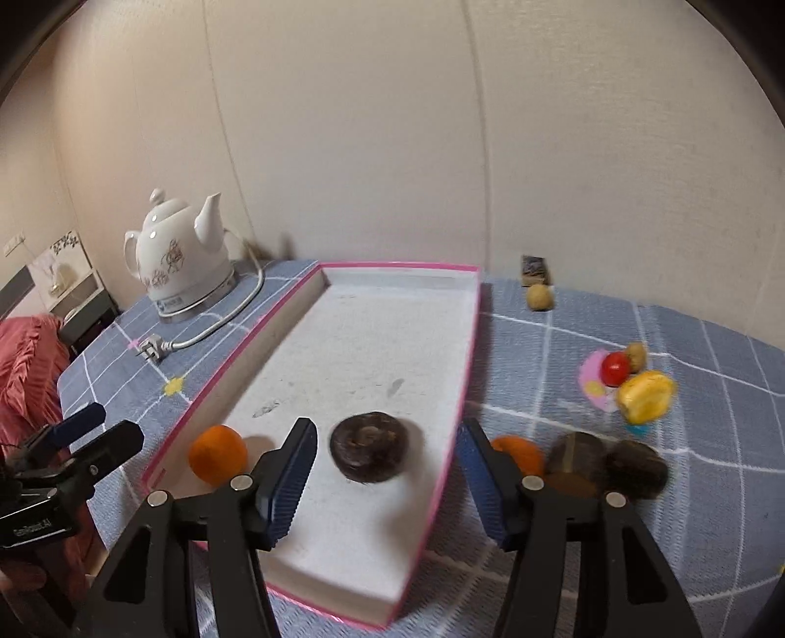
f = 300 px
Q: If you sort the dark round fruit at (x=369, y=445) and the orange at (x=217, y=454) by x ascending, which is at index 0, the dark round fruit at (x=369, y=445) or the orange at (x=217, y=454)?
A: The orange
Q: If a visual-servo error is the dark round fruit at (x=369, y=445)'s pixel position minus the orange at (x=217, y=454)'s, does the x part of that error point right or left?
A: Right
